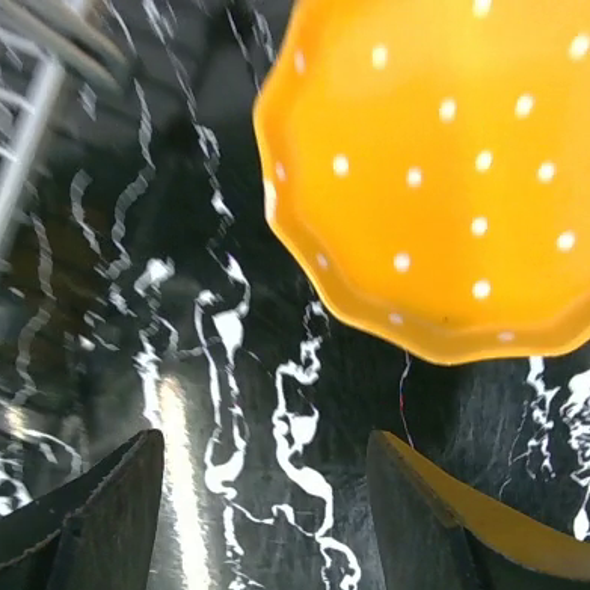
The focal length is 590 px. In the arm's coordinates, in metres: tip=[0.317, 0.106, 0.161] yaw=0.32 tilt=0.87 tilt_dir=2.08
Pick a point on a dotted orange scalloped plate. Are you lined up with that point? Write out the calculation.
Dotted orange scalloped plate: at (498, 166)
Going straight down, the gripper lands at: (331, 400)
Error right in the picture ≈ 0.076 m
Error up in the picture ≈ 0.105 m
Picture right, in the arm's axes = (cos(yaw), sin(yaw)) = (cos(0.32), sin(0.32)) = (0.949, 0.315)
Picture up, in the arm's axes = (-sin(yaw), cos(yaw)) = (-0.315, 0.949)
Move = error right × picture right + error up × picture up = 0.076 × (0.949, 0.315) + 0.105 × (-0.315, 0.949) = (0.039, 0.124) m
Goal = tip + move = (0.317, 0.106) + (0.039, 0.124) = (0.356, 0.230) m
Distance to move = √(0.039² + 0.124²) = 0.130 m
Lined up (within 0.02 m)? 0.130 ≥ 0.02, so no
